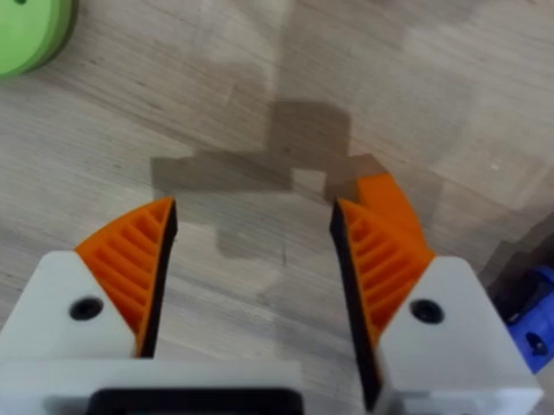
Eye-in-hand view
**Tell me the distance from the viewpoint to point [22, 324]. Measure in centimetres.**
roughly 11.1 centimetres

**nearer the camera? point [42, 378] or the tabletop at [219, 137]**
point [42, 378]

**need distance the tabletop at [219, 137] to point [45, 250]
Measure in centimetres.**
roughly 14.0 centimetres

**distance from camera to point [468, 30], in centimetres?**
roughly 22.3 centimetres

